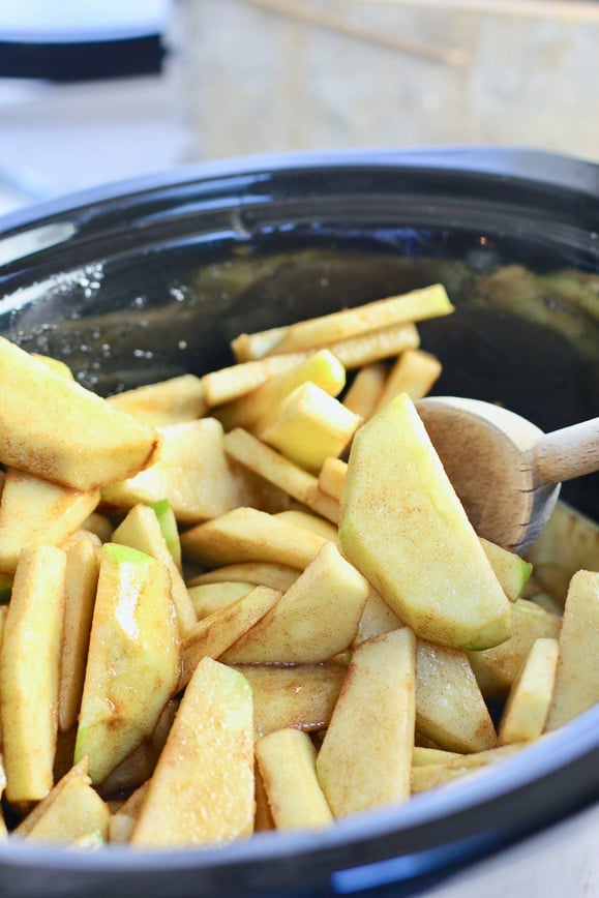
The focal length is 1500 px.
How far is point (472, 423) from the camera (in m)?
0.418
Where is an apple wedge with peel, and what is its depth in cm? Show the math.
Pixel: (418, 536)
Endpoints: (366, 424), (472, 648)
Apparent span = √((472 − 366)² + (648 − 424)²) = 248 px
True span ≈ 6.0 cm
Distance = focal length × true span / apparent span = 1500 × 6.0 / 248 = 36.3 cm
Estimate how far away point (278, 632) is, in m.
0.373
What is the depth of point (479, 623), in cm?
35.9
